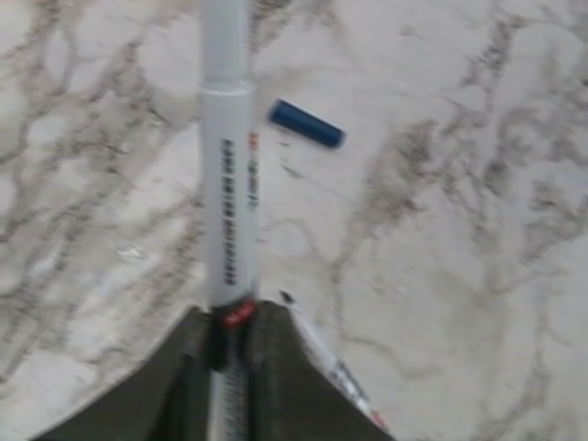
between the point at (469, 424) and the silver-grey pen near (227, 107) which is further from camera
the point at (469, 424)
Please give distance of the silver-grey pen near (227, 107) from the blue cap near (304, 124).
10.0 inches
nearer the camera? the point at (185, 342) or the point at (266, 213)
the point at (185, 342)
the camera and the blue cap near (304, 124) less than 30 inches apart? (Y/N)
Y
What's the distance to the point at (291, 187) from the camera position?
14.0 inches
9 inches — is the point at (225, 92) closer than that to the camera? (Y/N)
Y
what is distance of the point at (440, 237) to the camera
15.0 inches
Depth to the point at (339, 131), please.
14.6 inches
